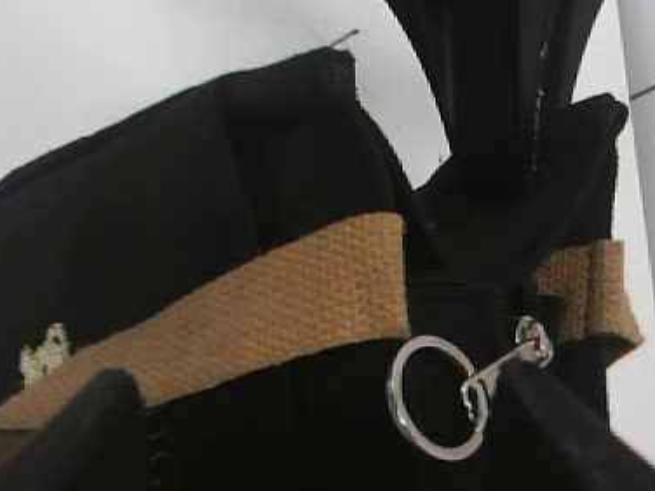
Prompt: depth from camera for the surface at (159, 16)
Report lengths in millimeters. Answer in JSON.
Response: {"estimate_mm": 361}

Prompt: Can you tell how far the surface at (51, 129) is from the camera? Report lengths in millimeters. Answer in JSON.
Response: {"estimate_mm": 315}

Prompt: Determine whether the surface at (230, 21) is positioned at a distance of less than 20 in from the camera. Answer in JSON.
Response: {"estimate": true}

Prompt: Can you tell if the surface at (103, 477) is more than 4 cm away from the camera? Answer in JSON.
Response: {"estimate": true}

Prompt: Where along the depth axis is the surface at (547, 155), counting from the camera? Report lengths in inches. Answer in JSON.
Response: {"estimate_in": 8.6}

